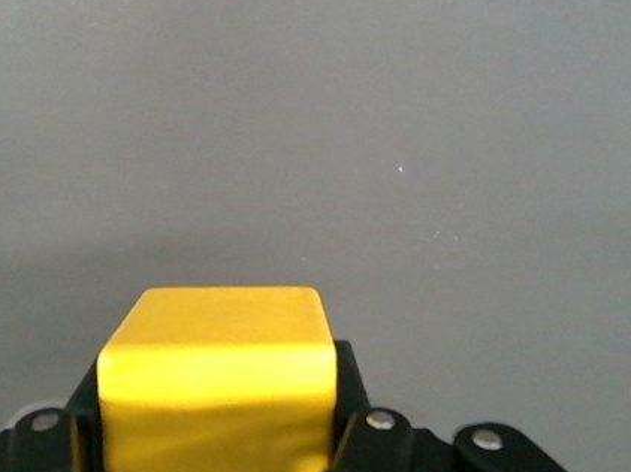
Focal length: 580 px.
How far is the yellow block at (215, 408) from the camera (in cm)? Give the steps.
Actual size ≈ 5.0 cm
Edges: (102, 408), (332, 408)
Apparent size = 332 − 102 = 230 px
Depth = focal length × actual size ÷ apparent size = 580 × 5.0 ÷ 230 = 12.6 cm
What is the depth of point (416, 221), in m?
0.549
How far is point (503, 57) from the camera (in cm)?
51.4
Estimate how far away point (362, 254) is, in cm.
55.7
